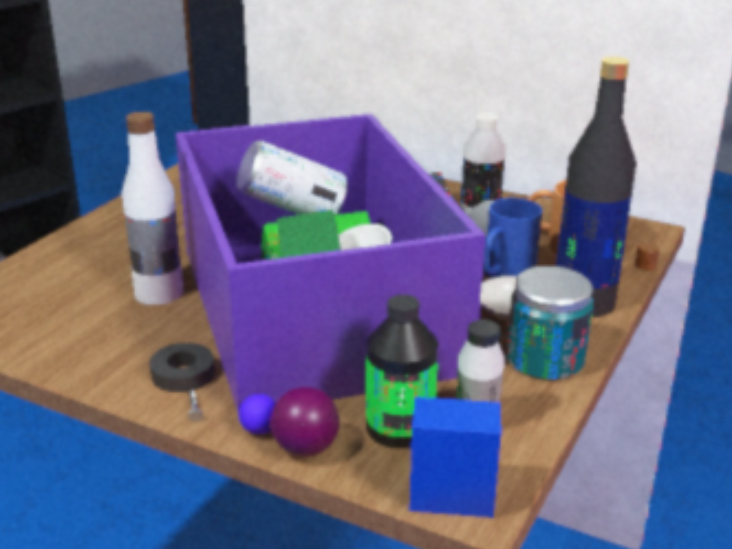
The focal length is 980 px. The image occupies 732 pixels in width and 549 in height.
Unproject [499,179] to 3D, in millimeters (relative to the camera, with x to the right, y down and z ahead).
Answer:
(189, -134, 1391)

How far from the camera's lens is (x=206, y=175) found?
1.261 metres

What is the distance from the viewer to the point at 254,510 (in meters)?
1.869

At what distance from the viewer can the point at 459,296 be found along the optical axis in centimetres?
100.8

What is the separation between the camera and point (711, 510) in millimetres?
1884

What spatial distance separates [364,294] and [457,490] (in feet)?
0.724

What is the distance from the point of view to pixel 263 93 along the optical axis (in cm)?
173.8

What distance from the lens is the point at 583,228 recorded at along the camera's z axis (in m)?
1.121

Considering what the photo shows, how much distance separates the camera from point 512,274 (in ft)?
4.039

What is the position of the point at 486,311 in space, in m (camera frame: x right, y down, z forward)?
(0.145, 0.045, 1.182)

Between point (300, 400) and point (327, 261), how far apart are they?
13.6cm

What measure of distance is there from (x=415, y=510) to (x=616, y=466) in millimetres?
951

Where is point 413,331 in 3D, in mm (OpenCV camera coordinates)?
(44, 53, 909)

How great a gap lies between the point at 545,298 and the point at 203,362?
368 mm

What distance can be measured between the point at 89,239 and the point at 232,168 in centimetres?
24.2

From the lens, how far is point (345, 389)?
102.0 centimetres

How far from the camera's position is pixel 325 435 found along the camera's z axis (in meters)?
0.910
